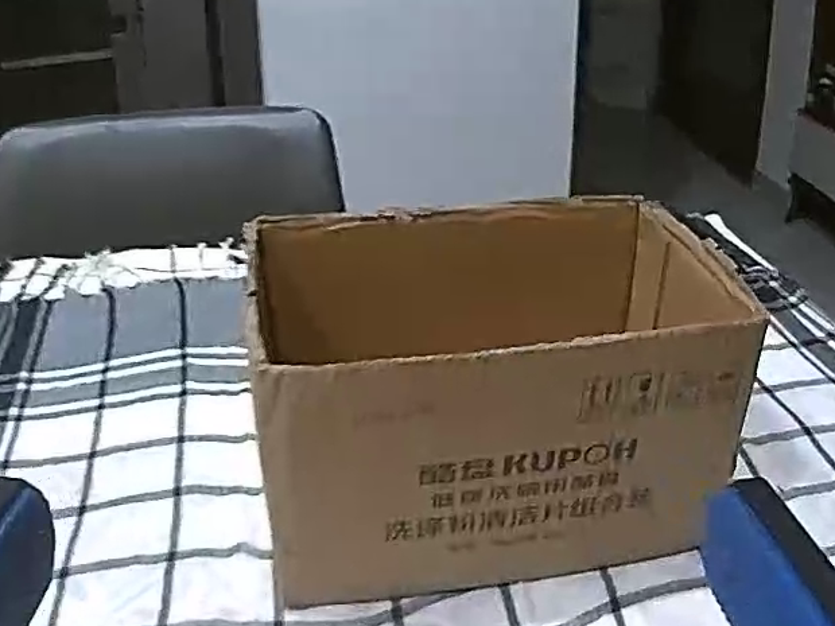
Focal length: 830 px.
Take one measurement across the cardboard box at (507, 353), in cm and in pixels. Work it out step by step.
Actual size ≈ 20.1 cm
Opposite edges: (496, 207), (526, 577)
Size in the image = √((526 - 496)² + (577 - 207)²) = 371 px
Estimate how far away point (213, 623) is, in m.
0.377
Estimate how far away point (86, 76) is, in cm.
328.1
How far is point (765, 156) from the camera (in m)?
2.707
